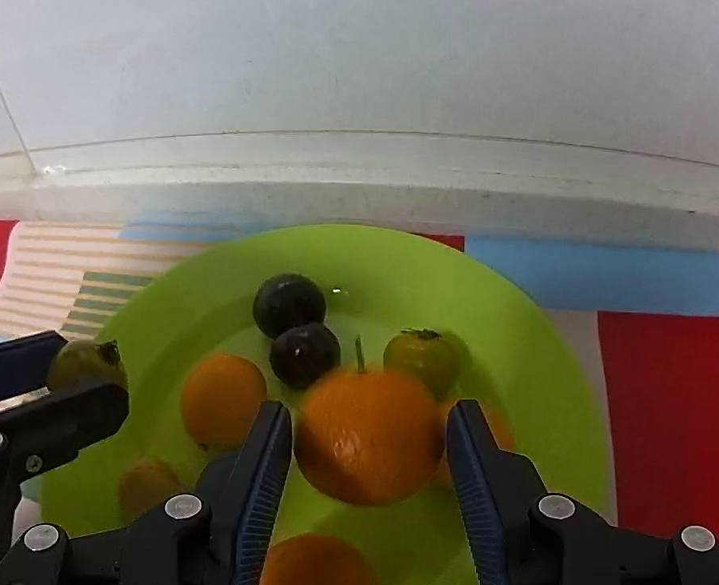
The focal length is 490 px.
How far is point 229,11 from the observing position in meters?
0.184

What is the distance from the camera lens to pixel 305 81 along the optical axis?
20.7cm

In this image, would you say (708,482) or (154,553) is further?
(708,482)

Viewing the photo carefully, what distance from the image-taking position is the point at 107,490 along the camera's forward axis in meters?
0.164

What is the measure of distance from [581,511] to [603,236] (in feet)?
0.604

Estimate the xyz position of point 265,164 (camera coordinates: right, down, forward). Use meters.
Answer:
(-0.047, -0.064, 0.240)

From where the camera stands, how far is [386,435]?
0.108 meters

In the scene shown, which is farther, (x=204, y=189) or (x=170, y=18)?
(x=204, y=189)

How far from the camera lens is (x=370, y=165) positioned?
230mm

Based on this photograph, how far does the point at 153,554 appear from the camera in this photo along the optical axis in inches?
2.47

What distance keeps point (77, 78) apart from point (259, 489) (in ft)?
0.786

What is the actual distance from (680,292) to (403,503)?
16.8 cm

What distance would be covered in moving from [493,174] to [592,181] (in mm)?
49

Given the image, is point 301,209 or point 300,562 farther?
point 301,209

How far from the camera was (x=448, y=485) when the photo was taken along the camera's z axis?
0.166 m

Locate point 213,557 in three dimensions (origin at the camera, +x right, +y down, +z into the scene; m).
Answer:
(-0.024, 0.043, 0.069)

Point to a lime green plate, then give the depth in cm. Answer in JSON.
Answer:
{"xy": [555, 372], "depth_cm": 17.9}

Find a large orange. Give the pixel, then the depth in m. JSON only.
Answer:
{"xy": [369, 436], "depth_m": 0.107}

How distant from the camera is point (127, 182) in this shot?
0.251m
